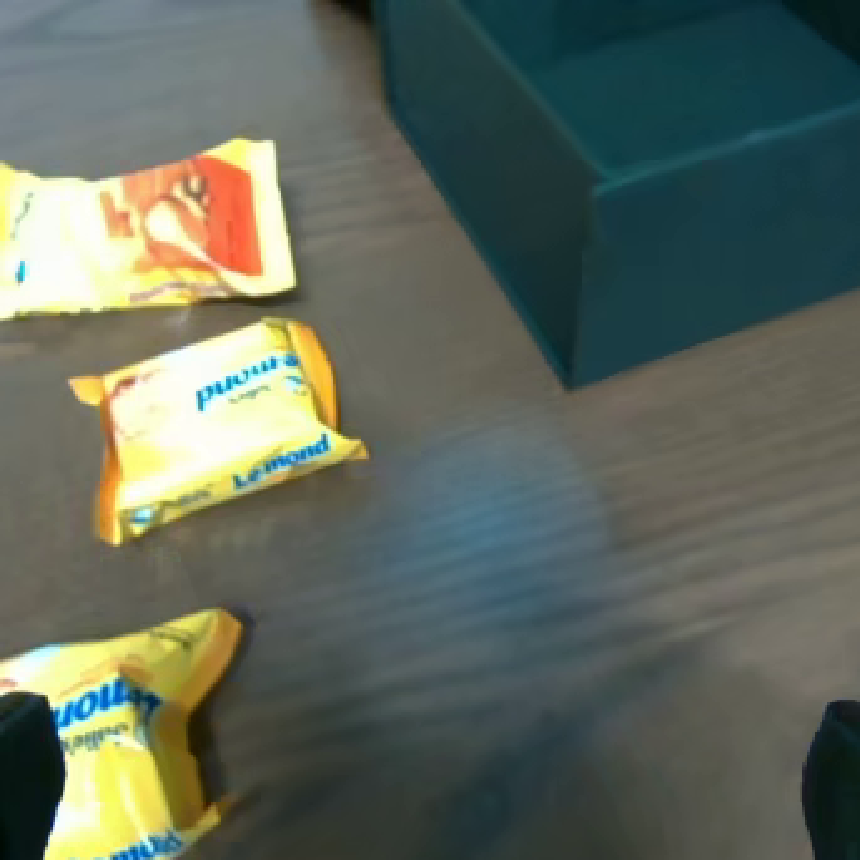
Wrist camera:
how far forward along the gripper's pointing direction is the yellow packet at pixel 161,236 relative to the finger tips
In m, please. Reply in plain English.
In the gripper's forward direction, the gap from the tips to the yellow packet at pixel 161,236 measures 0.214 meters.
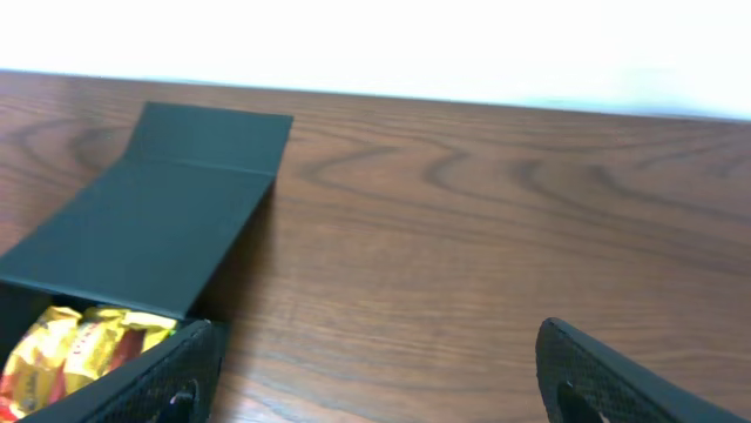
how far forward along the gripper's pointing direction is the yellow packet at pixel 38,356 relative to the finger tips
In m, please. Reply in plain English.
In the gripper's forward direction, the gap from the tips to the yellow packet at pixel 38,356 measures 0.182 meters.
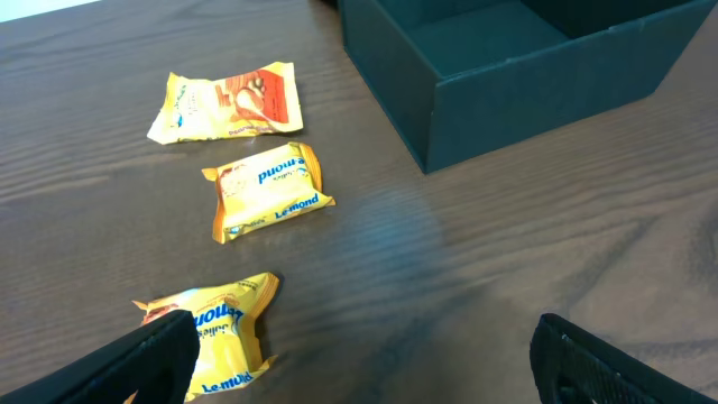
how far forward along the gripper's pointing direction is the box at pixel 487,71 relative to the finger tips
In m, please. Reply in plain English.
In the gripper's forward direction, the gap from the tips to the box at pixel 487,71 measures 0.144 meters.
